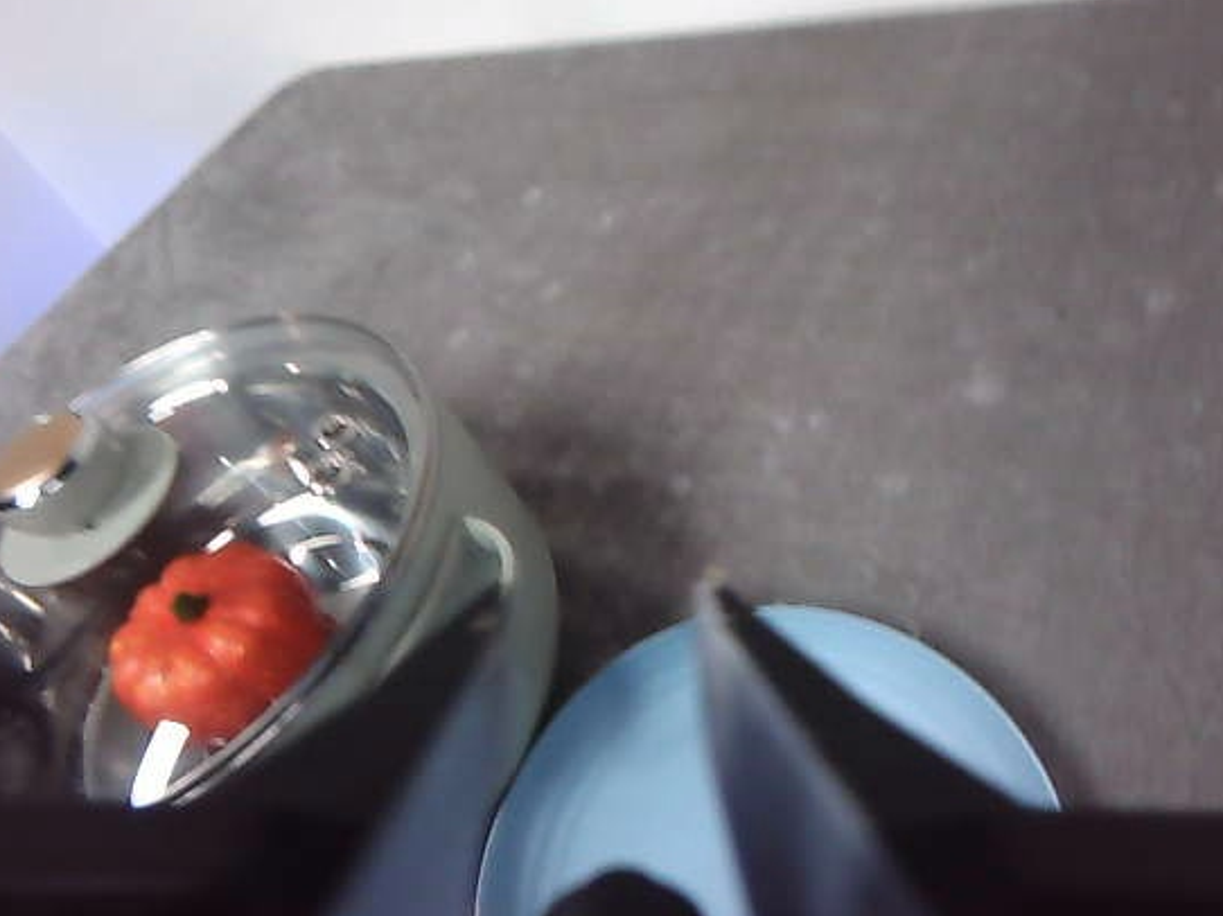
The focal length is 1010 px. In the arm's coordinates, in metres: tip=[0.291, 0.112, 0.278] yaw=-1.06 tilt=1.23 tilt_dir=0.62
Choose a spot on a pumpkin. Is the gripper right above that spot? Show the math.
Pumpkin: at (217, 639)
Spot straight below the gripper: below the picture
Gap right in the picture ≈ -0.204 m
Gap up in the picture ≈ 0.149 m
Picture right, in the arm's axes = (cos(yaw), sin(yaw)) = (cos(-1.06), sin(-1.06)) = (0.489, -0.872)
Picture up, in the arm's axes = (-sin(yaw), cos(yaw)) = (0.872, 0.489)
Move = gap right × picture right + gap up × picture up = -0.204 × (0.489, -0.872) + 0.149 × (0.872, 0.489) = (0.030, 0.251) m
Target = tip + move = (0.291, 0.112) + (0.030, 0.251) = (0.321, 0.363) m
Length of the move = √(0.030² + 0.251²) = 0.253 m
Lined up (within 0.02 m)? 0.253 ≥ 0.02, so no
